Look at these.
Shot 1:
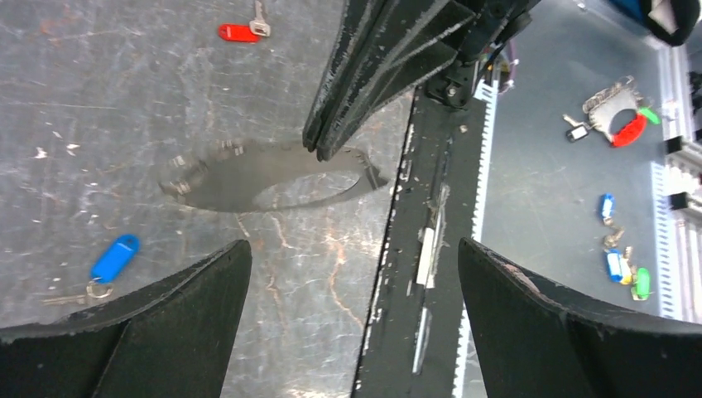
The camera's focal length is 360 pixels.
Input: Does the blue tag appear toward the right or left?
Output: left
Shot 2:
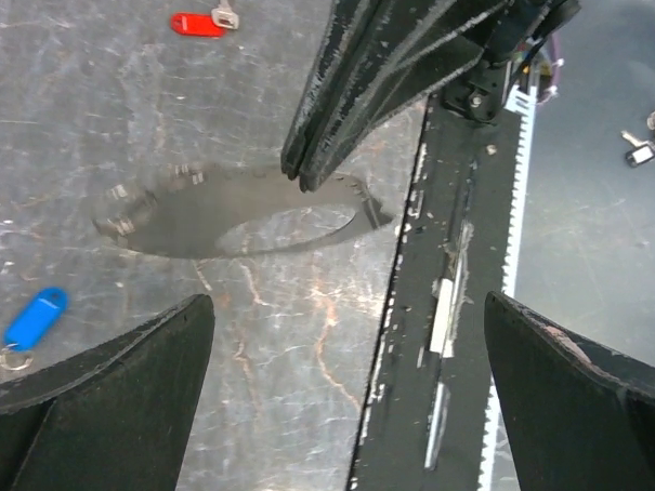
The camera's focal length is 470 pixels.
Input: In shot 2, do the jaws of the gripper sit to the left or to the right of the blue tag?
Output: right
